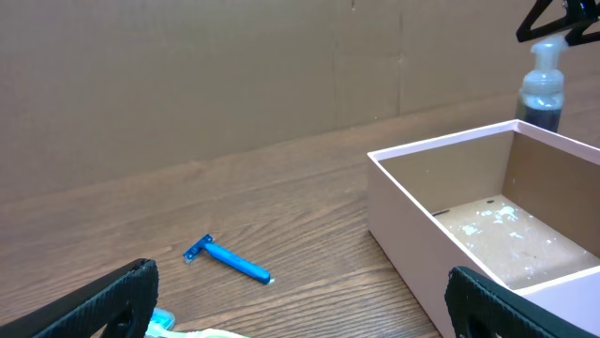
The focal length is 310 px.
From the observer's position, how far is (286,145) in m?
0.612

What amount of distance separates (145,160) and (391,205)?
1.581 ft

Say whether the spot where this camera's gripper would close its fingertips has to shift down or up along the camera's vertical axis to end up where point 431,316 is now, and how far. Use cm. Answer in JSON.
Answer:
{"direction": "down", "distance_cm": 9.0}

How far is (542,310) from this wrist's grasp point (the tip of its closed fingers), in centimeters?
6.1

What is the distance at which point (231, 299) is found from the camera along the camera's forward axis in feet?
0.993

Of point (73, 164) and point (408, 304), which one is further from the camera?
point (73, 164)

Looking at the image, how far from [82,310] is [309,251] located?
0.296 m

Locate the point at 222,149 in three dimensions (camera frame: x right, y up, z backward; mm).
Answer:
(-157, 40, -606)

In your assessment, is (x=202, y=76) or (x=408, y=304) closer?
(x=408, y=304)

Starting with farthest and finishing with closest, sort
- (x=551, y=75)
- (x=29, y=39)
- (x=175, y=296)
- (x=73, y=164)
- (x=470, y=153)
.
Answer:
(x=73, y=164), (x=29, y=39), (x=551, y=75), (x=470, y=153), (x=175, y=296)

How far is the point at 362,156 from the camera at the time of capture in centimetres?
52.9

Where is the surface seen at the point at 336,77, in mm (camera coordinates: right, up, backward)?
(68, 181, -598)

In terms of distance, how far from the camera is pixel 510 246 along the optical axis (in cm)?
31.5

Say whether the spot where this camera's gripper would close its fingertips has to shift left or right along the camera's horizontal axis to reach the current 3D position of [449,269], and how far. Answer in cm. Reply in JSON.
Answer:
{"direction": "right", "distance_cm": 10.4}

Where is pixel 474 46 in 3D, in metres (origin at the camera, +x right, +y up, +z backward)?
(0.370, 0.263, -0.644)

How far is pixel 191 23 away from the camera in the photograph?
0.495 m

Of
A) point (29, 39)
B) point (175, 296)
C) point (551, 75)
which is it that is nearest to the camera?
point (175, 296)

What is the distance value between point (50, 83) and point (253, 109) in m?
0.329

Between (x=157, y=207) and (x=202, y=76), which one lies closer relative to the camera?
(x=157, y=207)

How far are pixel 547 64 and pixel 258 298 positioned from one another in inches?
17.92

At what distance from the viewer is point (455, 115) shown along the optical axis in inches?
24.89

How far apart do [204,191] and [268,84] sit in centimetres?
22.9

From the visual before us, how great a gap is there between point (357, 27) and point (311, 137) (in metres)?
0.224

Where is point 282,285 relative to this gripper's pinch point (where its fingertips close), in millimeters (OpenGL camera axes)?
(-18, -84, -215)

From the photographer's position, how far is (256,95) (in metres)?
0.575

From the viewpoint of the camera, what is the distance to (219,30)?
0.510m

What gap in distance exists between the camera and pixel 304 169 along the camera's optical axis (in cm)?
51.7
